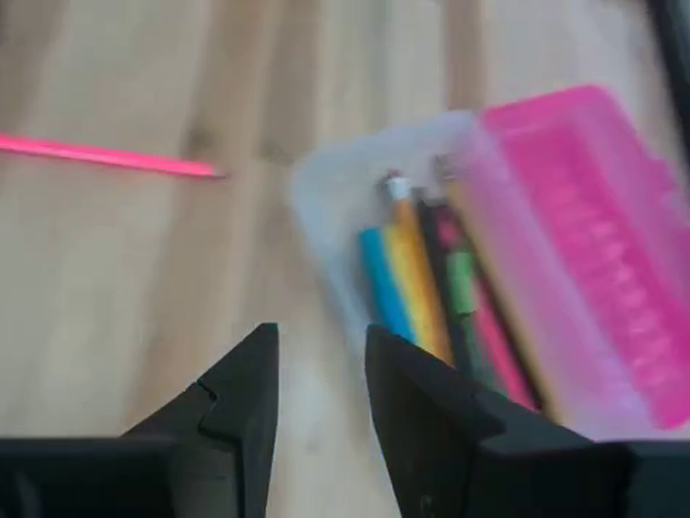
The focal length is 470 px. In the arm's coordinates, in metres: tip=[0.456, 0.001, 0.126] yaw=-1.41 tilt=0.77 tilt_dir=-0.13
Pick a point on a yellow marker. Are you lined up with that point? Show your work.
Yellow marker: pixel (397, 182)
Where the gripper would land, going straight down: (225, 396)
Error right in the picture ≈ 0.098 m
Error up in the picture ≈ 0.128 m
Picture right, in the arm's axes = (cos(yaw), sin(yaw)) = (cos(-1.41), sin(-1.41)) = (0.160, -0.987)
Picture up, in the arm's axes = (-sin(yaw), cos(yaw)) = (0.987, 0.160)
Move = error right * picture right + error up * picture up = 0.098 * (0.160, -0.987) + 0.128 * (0.987, 0.160) = (0.142, -0.076) m
Target = tip + move = (0.456, 0.001) + (0.142, -0.076) = (0.598, -0.075) m
Length of the move = sqrt(0.142^2 + (-0.076)^2) = 0.161 m
Lined up (within 0.02 m)? 0.161 >= 0.02, so no
